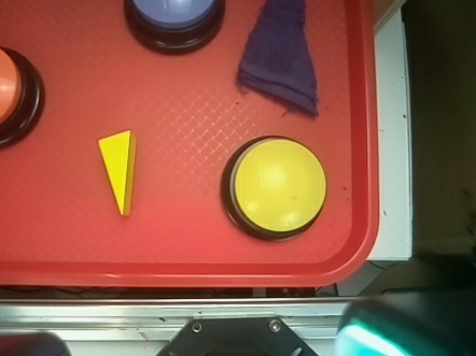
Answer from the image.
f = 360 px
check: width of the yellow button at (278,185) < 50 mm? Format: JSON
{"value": false}
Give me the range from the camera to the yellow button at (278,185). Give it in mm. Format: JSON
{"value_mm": 262}
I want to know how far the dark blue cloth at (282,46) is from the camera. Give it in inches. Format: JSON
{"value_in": 11.4}
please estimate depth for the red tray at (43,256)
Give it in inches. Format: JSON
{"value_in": 11.4}
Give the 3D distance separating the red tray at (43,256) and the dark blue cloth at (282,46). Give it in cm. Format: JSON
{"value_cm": 26.3}
